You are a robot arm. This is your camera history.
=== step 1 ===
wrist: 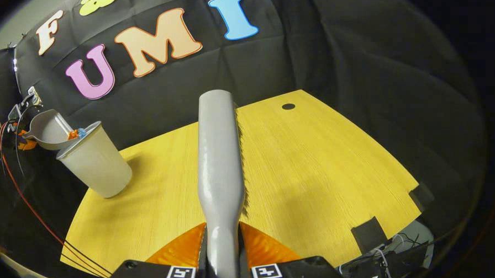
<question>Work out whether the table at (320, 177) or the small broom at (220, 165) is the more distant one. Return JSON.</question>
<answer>{"answer": "table"}</answer>
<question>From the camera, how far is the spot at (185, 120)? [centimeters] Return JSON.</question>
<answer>{"answer_cm": 81.3}</answer>
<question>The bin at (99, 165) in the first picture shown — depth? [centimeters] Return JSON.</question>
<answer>{"answer_cm": 36.5}</answer>
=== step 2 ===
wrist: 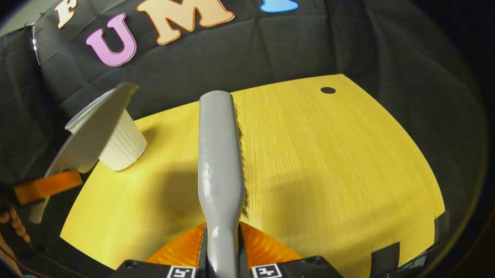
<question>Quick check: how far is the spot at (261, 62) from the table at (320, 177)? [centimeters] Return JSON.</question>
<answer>{"answer_cm": 56.7}</answer>
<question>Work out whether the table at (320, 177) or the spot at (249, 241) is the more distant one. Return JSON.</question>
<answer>{"answer": "table at (320, 177)"}</answer>
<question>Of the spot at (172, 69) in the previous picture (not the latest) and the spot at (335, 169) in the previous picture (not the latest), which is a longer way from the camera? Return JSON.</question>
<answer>{"answer": "spot at (172, 69) in the previous picture (not the latest)"}</answer>
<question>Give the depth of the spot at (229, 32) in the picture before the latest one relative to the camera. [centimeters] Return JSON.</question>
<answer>{"answer_cm": 66.6}</answer>
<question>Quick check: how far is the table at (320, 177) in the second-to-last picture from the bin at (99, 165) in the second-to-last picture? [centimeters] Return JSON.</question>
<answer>{"answer_cm": 57.4}</answer>
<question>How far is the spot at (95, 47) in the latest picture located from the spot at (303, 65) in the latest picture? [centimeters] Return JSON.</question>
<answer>{"answer_cm": 93.5}</answer>
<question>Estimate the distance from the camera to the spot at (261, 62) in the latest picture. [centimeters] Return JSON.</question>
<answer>{"answer_cm": 65.6}</answer>
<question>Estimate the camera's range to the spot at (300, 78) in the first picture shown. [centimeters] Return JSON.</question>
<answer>{"answer_cm": 86.9}</answer>
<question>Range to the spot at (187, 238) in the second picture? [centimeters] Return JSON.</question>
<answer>{"answer_cm": 10.0}</answer>
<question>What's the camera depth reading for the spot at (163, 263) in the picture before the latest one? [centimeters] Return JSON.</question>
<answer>{"answer_cm": 6.9}</answer>
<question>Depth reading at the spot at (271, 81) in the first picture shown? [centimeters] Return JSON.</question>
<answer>{"answer_cm": 84.1}</answer>
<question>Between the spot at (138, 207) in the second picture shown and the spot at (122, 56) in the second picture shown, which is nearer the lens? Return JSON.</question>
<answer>{"answer": "spot at (138, 207) in the second picture shown"}</answer>
